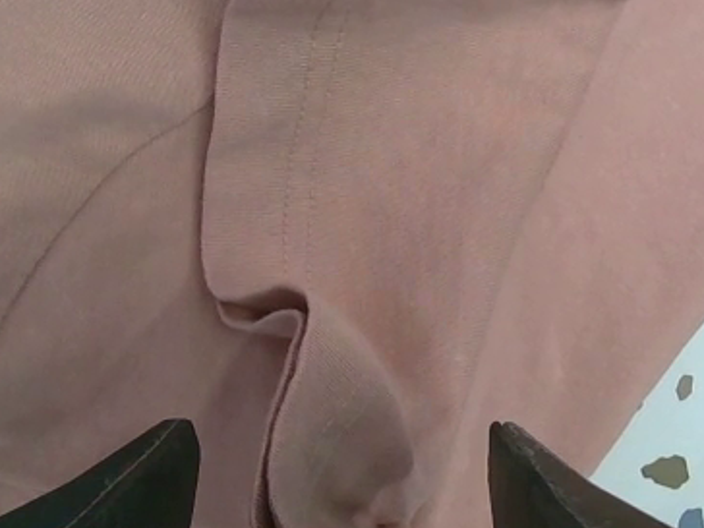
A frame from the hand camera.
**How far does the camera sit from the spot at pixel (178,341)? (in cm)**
17.3

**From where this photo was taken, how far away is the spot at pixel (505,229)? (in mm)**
195

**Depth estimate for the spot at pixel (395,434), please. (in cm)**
16.4

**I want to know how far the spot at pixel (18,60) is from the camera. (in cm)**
13.9

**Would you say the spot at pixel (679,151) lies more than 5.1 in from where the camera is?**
yep

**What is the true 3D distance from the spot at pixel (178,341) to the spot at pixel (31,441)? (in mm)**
40

